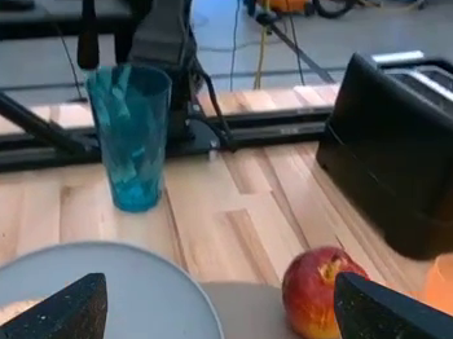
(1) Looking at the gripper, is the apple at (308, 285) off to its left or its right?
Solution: For the apple at (308, 285), it's right.
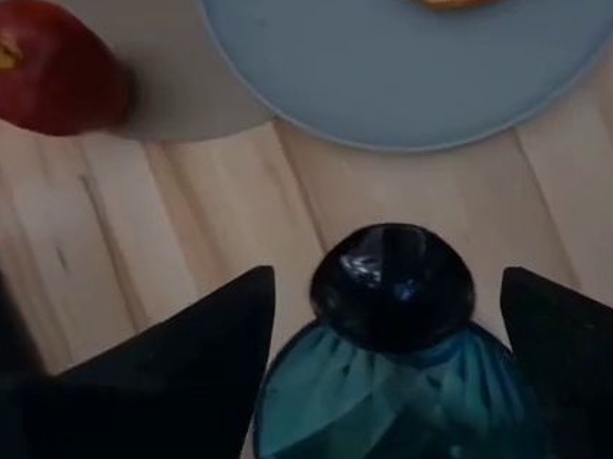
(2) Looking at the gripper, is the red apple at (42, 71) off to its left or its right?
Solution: For the red apple at (42, 71), it's left.
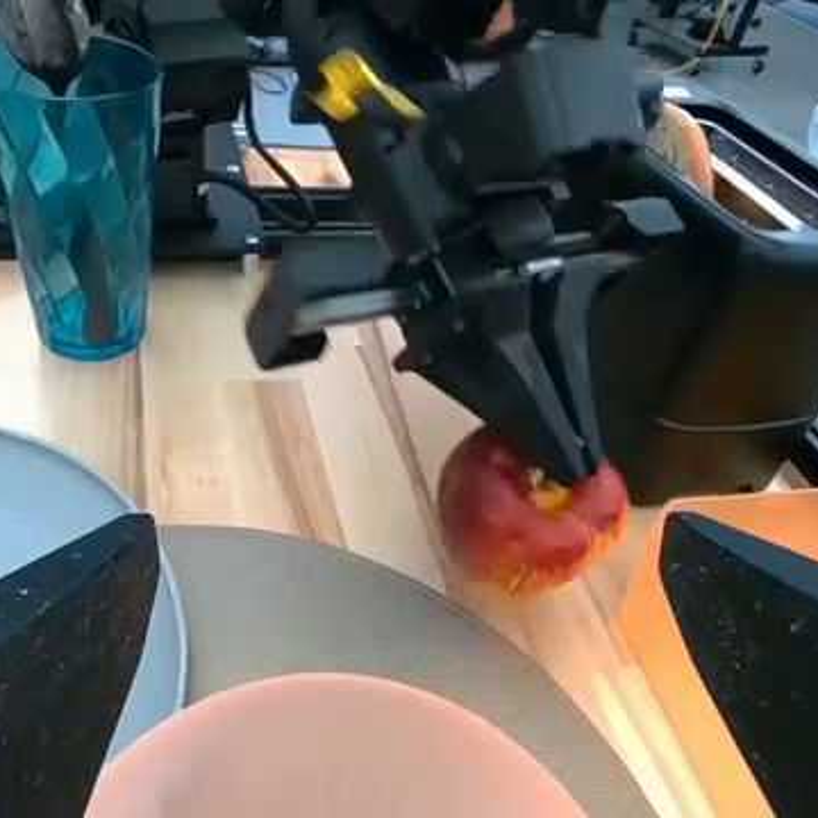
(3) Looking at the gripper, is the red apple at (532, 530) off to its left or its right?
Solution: For the red apple at (532, 530), it's right.
